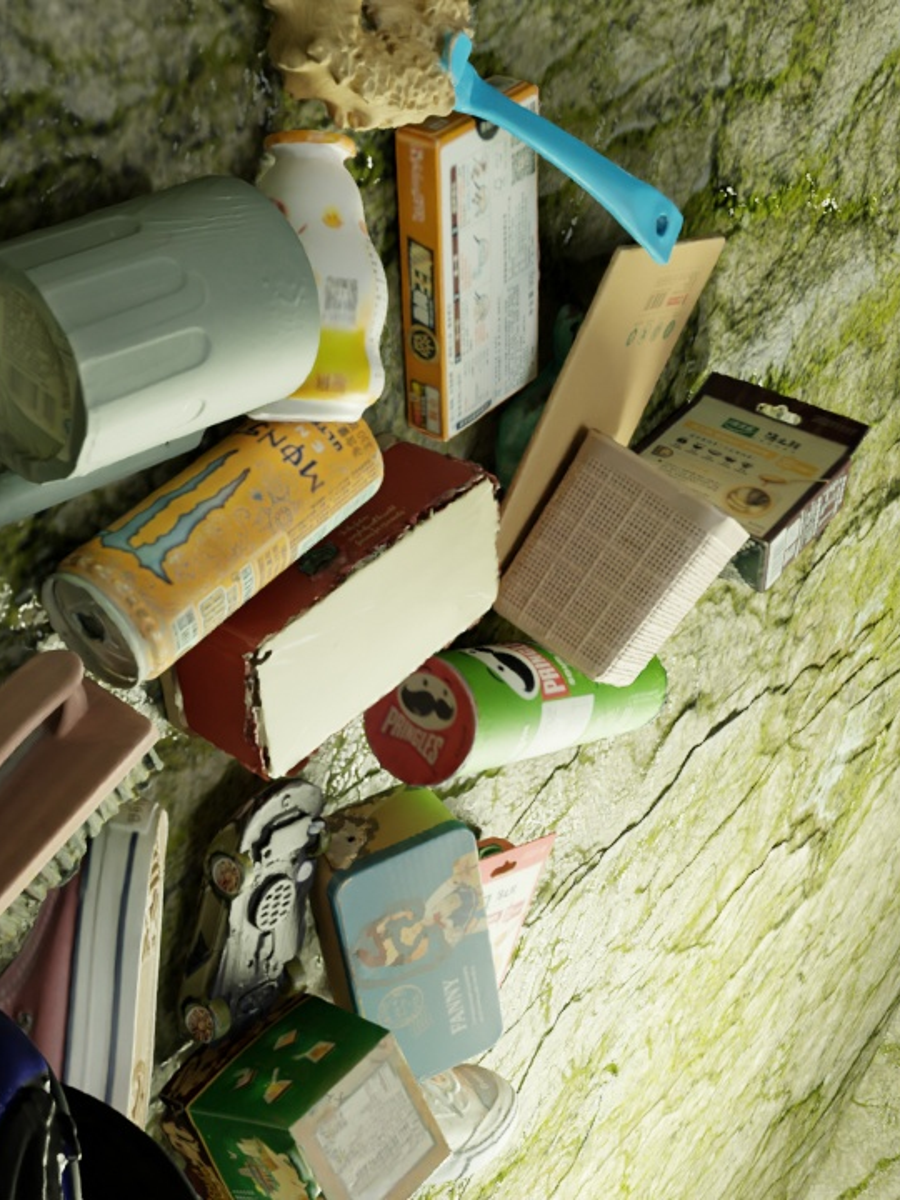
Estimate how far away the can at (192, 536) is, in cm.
61.8
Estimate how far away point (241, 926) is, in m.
0.75
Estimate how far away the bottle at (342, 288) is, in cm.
59.2
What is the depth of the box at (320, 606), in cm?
69.5
